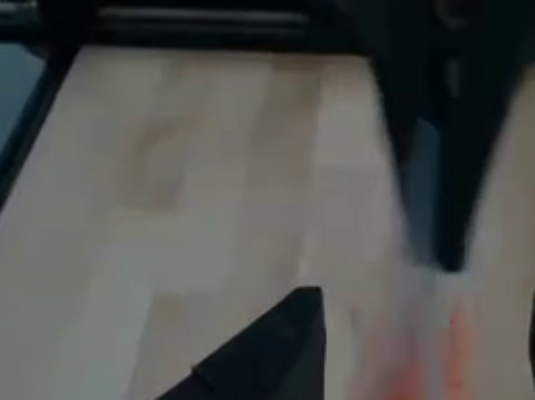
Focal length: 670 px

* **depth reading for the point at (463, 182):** 5.2 in.
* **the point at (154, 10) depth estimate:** 23.3 in.
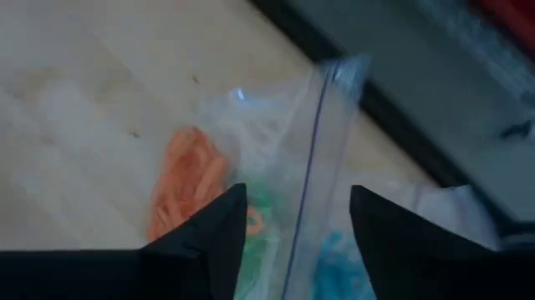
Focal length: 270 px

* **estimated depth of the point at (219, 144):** 9.3 in.
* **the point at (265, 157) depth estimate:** 9.0 in.
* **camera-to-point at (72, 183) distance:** 8.7 in.
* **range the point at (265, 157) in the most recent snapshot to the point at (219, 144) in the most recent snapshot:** 1.6 in.
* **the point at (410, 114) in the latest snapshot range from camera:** 9.6 in.
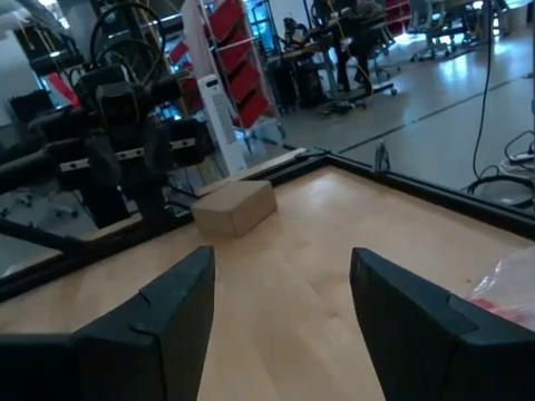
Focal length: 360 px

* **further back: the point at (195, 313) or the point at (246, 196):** The point at (246, 196).
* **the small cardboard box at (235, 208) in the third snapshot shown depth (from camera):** 22.2 in.
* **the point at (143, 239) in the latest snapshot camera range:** 26.6 in.
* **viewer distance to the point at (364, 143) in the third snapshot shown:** 122.6 in.
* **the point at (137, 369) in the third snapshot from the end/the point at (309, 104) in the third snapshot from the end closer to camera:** The point at (137, 369) in the third snapshot from the end.
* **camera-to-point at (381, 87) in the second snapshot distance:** 9.6 in.
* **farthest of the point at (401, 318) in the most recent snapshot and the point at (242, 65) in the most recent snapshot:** The point at (242, 65) in the most recent snapshot.
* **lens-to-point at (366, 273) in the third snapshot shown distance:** 3.6 in.
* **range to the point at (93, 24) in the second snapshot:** 9.6 in.
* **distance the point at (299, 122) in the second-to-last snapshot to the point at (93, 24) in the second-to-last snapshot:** 8.1 in.
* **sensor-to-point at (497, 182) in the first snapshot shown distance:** 17.6 in.
